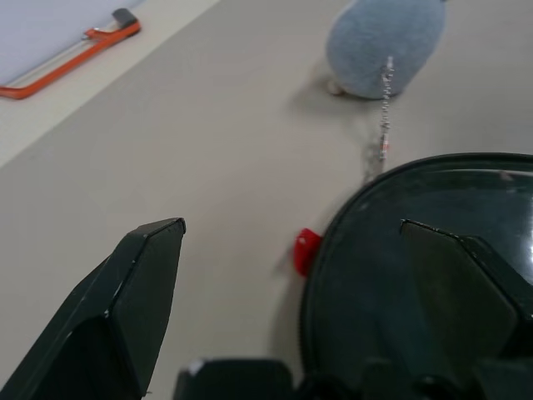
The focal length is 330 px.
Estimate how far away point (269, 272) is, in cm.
16.0
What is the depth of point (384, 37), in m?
0.208
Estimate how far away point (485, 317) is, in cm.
6.7
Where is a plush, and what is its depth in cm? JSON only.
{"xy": [372, 31], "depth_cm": 20.8}
